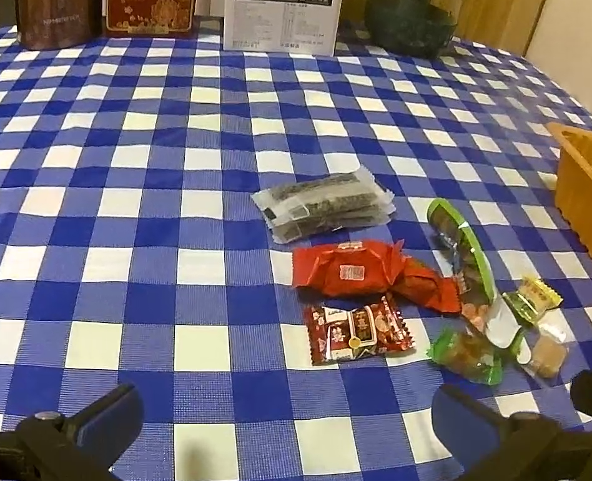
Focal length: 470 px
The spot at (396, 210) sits 33 cm from the camera.
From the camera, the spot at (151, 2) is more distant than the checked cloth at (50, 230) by 22 cm.
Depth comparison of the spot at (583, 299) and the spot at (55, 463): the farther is the spot at (583, 299).
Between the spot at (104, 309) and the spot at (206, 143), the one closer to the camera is the spot at (104, 309).
